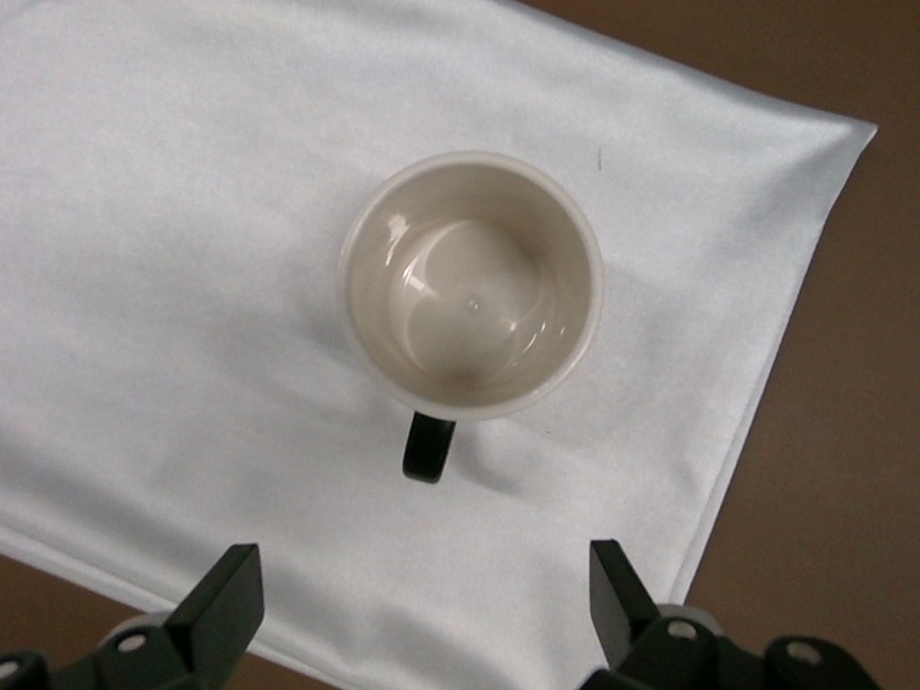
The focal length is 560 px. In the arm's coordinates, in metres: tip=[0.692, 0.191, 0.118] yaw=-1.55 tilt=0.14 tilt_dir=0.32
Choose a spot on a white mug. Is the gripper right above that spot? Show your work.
White mug: at (473, 281)
Spot straight below the gripper: (449, 471)
Gap right in the image ≈ 0.014 m
Gap up in the image ≈ 0.095 m
Image right, in the arm's axes = (cos(yaw), sin(yaw)) = (cos(-1.55), sin(-1.55)) = (0.021, -1.000)
Image up, in the arm's axes = (-sin(yaw), cos(yaw)) = (1.000, 0.021)
Move = gap right * image right + gap up * image up = 0.014 * (0.021, -1.000) + 0.095 * (1.000, 0.021) = (0.095, -0.012) m
New position = tip + move = (0.692, 0.191) + (0.095, -0.012) = (0.787, 0.179) m
Distance to move = sqrt(0.095^2 + (-0.012)^2) = 0.096 m
Lined up (within 0.02 m)? 0.096 >= 0.02, so no
